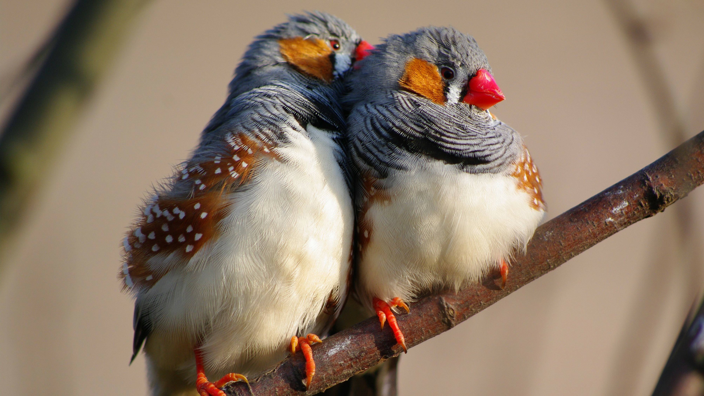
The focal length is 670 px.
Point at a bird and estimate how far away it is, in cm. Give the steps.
Pixel: (433, 172)
Opposite edges: (405, 350), (430, 26)
Size in the image = sqrt((430 - 405)^2 + (350 - 26)^2) = 325 px
Physical size ≈ 7.5 cm
Depth = focal length * physical size / size in the image = 670 * 7.5 / 325 = 15.5 cm
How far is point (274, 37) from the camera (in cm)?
19.2
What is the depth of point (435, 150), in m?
0.15
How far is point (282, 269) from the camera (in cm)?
14.8
